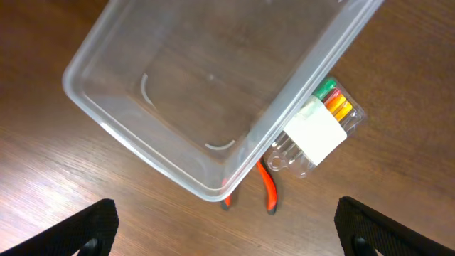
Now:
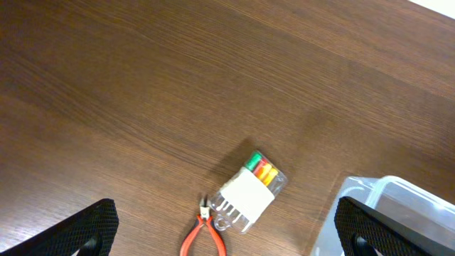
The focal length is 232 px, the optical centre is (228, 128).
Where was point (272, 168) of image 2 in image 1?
[347, 100]
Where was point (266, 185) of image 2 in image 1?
[339, 121]
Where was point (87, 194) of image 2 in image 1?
[118, 116]
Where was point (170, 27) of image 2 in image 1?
out of view
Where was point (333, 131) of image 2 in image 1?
[437, 59]
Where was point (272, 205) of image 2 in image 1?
[339, 149]
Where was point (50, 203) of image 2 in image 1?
[80, 122]
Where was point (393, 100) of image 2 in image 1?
out of view
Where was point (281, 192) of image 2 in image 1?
[354, 133]
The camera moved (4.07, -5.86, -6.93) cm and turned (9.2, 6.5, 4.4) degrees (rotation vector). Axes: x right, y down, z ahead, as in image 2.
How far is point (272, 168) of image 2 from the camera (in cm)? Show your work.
Match in image 1: (347, 100)
Lens distortion: small
Without the rotation = (347, 100) rotated by (-9.2, -6.5, -4.4) degrees = (314, 130)
Shift in x = 314 - 272 = 42 px
Pixels from centre = 314 - 228 = 86 px
Depth = (focal length * move right - pixels from centre * move ahead) / shift = (232 * 4.07 - 86 * (-6.93)) / 42 = (944.24 - (-595.98)) / 42 = 1540.22 / 42 = 36.7 cm
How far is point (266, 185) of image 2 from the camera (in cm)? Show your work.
Match in image 1: (339, 121)
Lens distortion: small
Without the rotation = (339, 121) rotated by (-9.2, -6.5, -4.4) degrees = (309, 151)
Shift in x = 309 - 266 = 43 px
Pixels from centre = 309 - 228 = 81 px
Depth = (focal length * move right - pixels from centre * move ahead) / shift = (232 * 4.07 - 81 * (-6.93)) / 43 = (944.24 - (-561.33)) / 43 = 1505.57 / 43 = 35.0 cm
